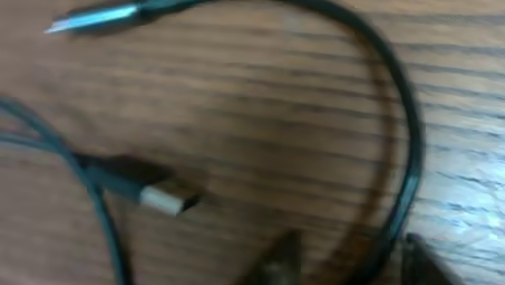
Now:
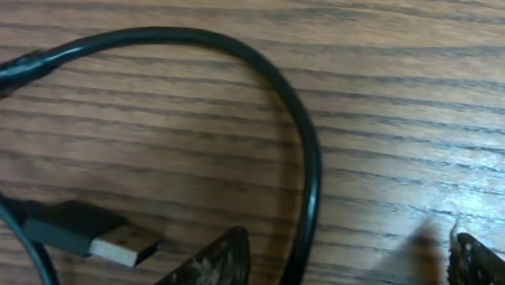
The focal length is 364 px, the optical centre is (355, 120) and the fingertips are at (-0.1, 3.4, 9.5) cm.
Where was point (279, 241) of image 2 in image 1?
[308, 199]
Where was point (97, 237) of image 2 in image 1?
[148, 185]
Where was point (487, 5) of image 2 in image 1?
out of view
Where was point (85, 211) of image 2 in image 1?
[137, 164]
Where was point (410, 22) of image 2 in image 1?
out of view
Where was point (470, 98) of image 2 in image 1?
out of view
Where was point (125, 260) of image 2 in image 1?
[172, 208]
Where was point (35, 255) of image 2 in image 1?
[95, 200]
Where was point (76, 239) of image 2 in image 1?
[129, 186]
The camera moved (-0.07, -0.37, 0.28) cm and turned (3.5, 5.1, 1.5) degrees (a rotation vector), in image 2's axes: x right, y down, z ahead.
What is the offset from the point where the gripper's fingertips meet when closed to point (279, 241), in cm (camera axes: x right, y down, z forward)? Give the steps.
Same point in image 1: (308, 199)
Lens distortion: small, but the point shifts too little to triangulate reliably
Estimated depth ~ 10.9 cm
Right of the camera = (x - centre x) * depth / focal length = (279 - 355) * 10.9 / 364 = -2.3 cm
Down from the camera = (y - centre y) * depth / focal length = (241 - 120) * 10.9 / 364 = 3.6 cm
From the fingertips = (right, down, depth) - fingertips = (-2.3, 3.6, 10.9) - (-0.1, 3.4, 9.5) = (-2.2, 0.2, 1.4) cm
Between the fingers? maybe
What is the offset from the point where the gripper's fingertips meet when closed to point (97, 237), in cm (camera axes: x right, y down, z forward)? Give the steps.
Same point in image 1: (148, 185)
Lens distortion: small
Without the rotation = (148, 185) rotated by (-3.5, -5.1, -1.5) degrees = (102, 219)
Disparity in y = 219 - 237 = -18 px
Pixels from centre = 219 - 120 = 99 px
Depth = (focal length * move down - pixels from centre * move ahead) / disparity = (364 * (-0.37) - 99 * 0.28) / (-18) = (-134.68 - 27.72) / (-18) = -162.4 / (-18) = 9.0 cm
Right of the camera = (x - centre x) * depth / focal length = (97 - 355) * 9.0 / 364 = -6.4 cm
Down from the camera = (y - centre y) * depth / focal length = (237 - 120) * 9.0 / 364 = 2.9 cm
From the fingertips = (right, down, depth) - fingertips = (-6.4, 2.9, 9.0) - (-0.1, 3.4, 9.5) = (-6.3, -0.5, -0.5) cm
Between the fingers? no
